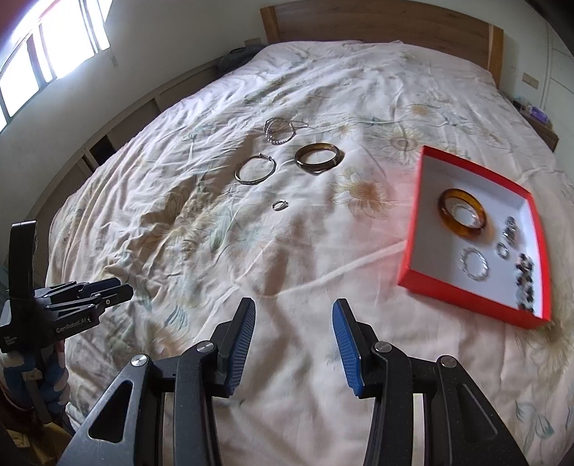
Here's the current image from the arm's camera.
Input: Tell me how far into the scene the crumpled cream floral bedsheet seen at <214, 234> sits, measured from the camera.
Output: About 29.6 cm
Input: Which one is more in the foreground, pixel <233, 91> or pixel <182, 168>?
Output: Pixel <182, 168>
Input: How much distance separates the camera from pixel <367, 172>?
Output: About 30.0 cm
Input: Any idea how far pixel <430, 342> is from the crumpled cream floral bedsheet seen at <214, 234>?
Output: About 28.4 cm
Input: Give me the range from the camera to pixel <456, 375>.
Output: About 5.0 cm
Input: If I'm looking through this camera, how far away is pixel <300, 359>?
Output: About 18.4 cm
Input: I'd like to know how much farther pixel <222, 72> is than pixel <430, 342> from where the camera is.
Output: About 139.9 cm
